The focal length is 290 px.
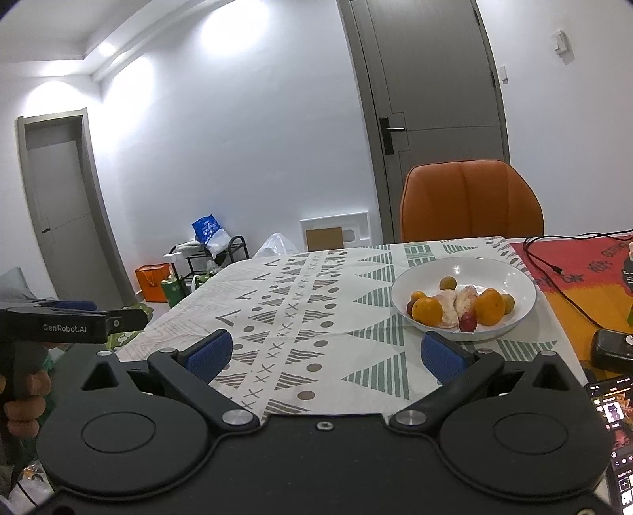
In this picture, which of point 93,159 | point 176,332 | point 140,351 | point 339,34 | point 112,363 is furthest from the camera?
point 93,159

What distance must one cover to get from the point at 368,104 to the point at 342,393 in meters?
1.734

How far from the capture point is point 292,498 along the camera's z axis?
36 millimetres

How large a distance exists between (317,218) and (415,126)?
2.827 ft

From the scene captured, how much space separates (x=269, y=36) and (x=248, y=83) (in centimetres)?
37.5

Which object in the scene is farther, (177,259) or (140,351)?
(177,259)

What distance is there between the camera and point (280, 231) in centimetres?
206.8

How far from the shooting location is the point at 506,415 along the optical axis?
0.166ft

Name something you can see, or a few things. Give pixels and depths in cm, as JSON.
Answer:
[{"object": "worktop", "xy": [301, 317], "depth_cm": 45.2}, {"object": "fruits", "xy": [459, 305], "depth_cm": 36.9}, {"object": "white bowl", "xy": [518, 279], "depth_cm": 35.8}]

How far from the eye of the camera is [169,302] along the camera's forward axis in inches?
89.66

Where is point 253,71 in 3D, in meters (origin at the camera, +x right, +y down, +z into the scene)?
(-0.490, -1.291, 1.667)

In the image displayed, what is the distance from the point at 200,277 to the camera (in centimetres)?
195.6

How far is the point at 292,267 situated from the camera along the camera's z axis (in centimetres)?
66.2

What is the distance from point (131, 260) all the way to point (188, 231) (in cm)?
87.6

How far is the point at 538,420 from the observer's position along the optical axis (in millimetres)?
46

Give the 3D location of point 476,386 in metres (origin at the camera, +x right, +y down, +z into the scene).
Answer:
(0.041, 0.033, 0.067)

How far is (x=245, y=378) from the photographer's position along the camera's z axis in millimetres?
337
